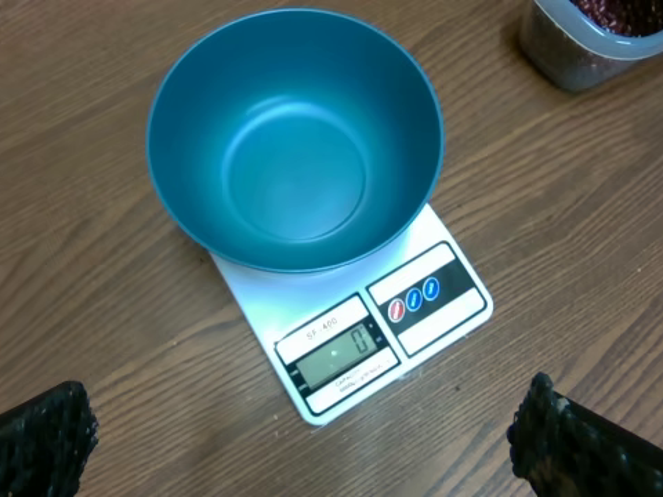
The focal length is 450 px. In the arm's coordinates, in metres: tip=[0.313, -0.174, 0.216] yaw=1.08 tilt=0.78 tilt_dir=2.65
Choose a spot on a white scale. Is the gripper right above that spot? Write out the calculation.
White scale: pixel (352, 322)
Where the gripper would land: (311, 403)
Gap right in the picture ≈ 0.027 m
Gap up in the picture ≈ 0.052 m
Picture right, in the arm's axes = (cos(yaw), sin(yaw)) = (cos(1.08), sin(1.08)) = (0.471, 0.882)
Picture up, in the arm's axes = (-sin(yaw), cos(yaw)) = (-0.882, 0.471)
Move = gap right · picture right + gap up · picture up = 0.027 · (0.471, 0.882) + 0.052 · (-0.882, 0.471) = (-0.033, 0.048) m
Target = tip + move = (0.313, -0.174) + (-0.033, 0.048) = (0.280, -0.126) m
Length of the move = √((-0.033)² + 0.048²) = 0.058 m
Lined up (within 0.02 m)? 0.058 ≥ 0.02, so no
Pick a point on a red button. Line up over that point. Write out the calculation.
Red button: pixel (398, 308)
Where the gripper would land: (311, 403)
Gap right in the picture ≈ 0.059 m
Gap up in the picture ≈ 0.062 m
Picture right, in the arm's axes = (cos(yaw), sin(yaw)) = (cos(1.08), sin(1.08)) = (0.471, 0.882)
Picture up, in the arm's axes = (-sin(yaw), cos(yaw)) = (-0.882, 0.471)
Move = gap right · picture right + gap up · picture up = 0.059 · (0.471, 0.882) + 0.062 · (-0.882, 0.471) = (-0.027, 0.081) m
Target = tip + move = (0.313, -0.174) + (-0.027, 0.081) = (0.286, -0.093) m
Length of the move = √((-0.027)² + 0.081²) = 0.085 m
Lined up before moving (within 0.02 m)? 0.085 ≥ 0.02, so no
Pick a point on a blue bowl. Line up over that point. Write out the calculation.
Blue bowl: pixel (297, 140)
Where the gripper would land: (311, 403)
Gap right in the picture ≈ -0.012 m
Gap up in the picture ≈ 0.179 m
Picture right, in the arm's axes = (cos(yaw), sin(yaw)) = (cos(1.08), sin(1.08)) = (0.471, 0.882)
Picture up, in the arm's axes = (-sin(yaw), cos(yaw)) = (-0.882, 0.471)
Move = gap right · picture right + gap up · picture up = -0.012 · (0.471, 0.882) + 0.179 · (-0.882, 0.471) = (-0.164, 0.074) m
Target = tip + move = (0.313, -0.174) + (-0.164, 0.074) = (0.149, -0.100) m
Length of the move = √((-0.164)² + 0.074²) = 0.180 m
Lined up before moving (within 0.02 m)? 0.180 ≥ 0.02, so no
